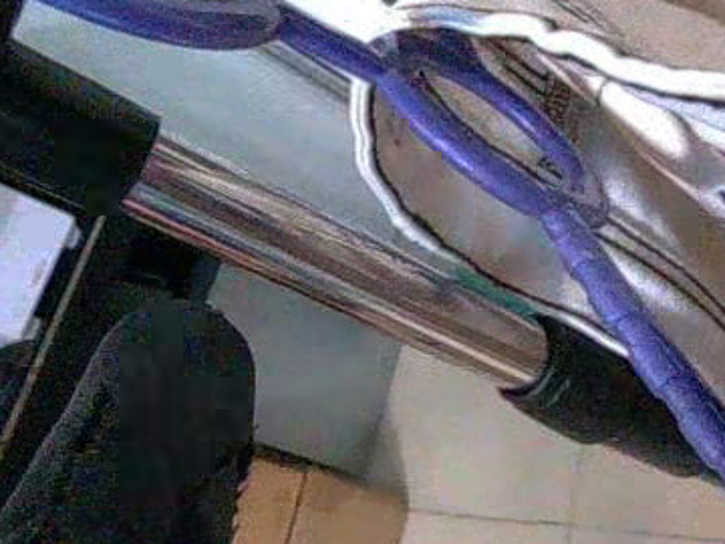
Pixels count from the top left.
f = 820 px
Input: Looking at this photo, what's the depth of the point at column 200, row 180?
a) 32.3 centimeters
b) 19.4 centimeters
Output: b) 19.4 centimeters
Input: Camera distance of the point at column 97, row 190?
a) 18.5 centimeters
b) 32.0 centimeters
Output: a) 18.5 centimeters
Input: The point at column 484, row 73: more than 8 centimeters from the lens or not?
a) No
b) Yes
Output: b) Yes
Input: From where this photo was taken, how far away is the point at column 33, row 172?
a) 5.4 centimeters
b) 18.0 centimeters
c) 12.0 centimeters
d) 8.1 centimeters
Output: b) 18.0 centimeters
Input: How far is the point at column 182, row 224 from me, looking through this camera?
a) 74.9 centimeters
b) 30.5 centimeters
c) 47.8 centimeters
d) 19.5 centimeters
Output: d) 19.5 centimeters
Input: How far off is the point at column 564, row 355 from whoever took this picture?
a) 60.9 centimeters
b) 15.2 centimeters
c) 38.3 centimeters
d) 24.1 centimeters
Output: d) 24.1 centimeters
